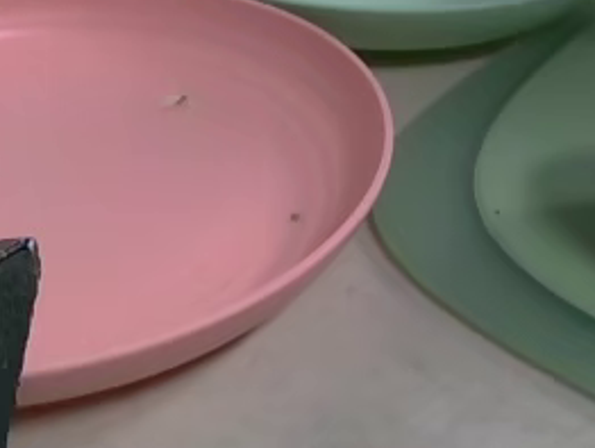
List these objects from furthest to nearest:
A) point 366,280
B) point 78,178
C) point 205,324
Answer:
point 78,178 > point 366,280 > point 205,324

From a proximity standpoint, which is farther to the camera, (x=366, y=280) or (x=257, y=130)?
(x=257, y=130)

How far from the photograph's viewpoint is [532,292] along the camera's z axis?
209mm

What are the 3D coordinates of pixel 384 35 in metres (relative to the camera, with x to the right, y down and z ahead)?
(0.029, -0.063, 0.298)

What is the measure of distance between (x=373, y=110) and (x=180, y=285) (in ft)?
0.234

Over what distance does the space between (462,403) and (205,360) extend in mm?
54

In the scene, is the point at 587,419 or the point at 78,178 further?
the point at 78,178

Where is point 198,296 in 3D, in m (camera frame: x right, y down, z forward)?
(-0.023, 0.017, 0.206)

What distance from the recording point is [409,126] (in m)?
0.267

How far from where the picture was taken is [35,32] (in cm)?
30.8

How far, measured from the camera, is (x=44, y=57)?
29.7 centimetres

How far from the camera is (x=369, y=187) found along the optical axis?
0.682 feet

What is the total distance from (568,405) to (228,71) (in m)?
0.153

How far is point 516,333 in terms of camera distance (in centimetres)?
20.0

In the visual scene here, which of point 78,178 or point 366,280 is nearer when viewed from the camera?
point 366,280

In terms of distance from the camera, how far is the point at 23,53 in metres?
0.298

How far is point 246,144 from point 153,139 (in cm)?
2.8

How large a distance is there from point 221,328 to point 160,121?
107mm

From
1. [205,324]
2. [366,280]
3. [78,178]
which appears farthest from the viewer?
[78,178]

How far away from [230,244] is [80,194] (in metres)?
0.047

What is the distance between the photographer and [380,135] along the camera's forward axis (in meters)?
0.225

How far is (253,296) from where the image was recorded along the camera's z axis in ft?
0.589

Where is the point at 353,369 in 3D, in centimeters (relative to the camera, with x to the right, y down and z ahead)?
(1.2, 3.1, 19.2)
